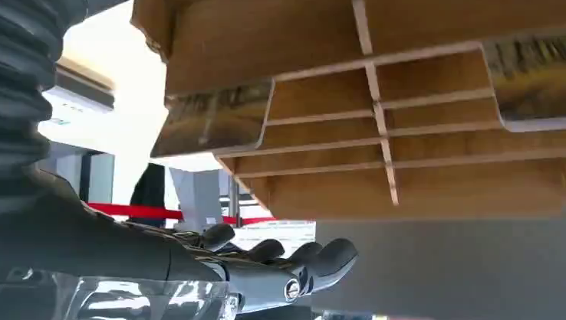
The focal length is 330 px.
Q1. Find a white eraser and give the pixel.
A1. I don't see the white eraser anywhere in the frame.

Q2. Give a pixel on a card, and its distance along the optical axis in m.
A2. (212, 120), 0.150 m

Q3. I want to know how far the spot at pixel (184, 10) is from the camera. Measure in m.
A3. about 0.183 m

